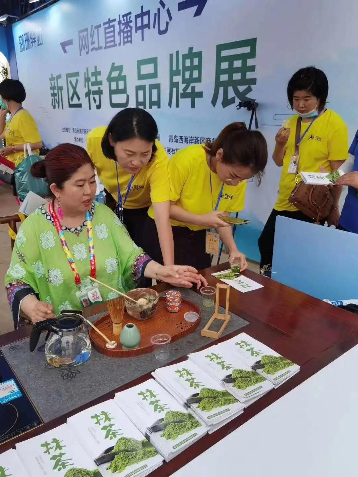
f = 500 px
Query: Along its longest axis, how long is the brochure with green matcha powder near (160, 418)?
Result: Roughly 0.22 m.
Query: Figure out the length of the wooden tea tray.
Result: Roughly 0.37 m.
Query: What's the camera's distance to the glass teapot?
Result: Roughly 1.45 m.
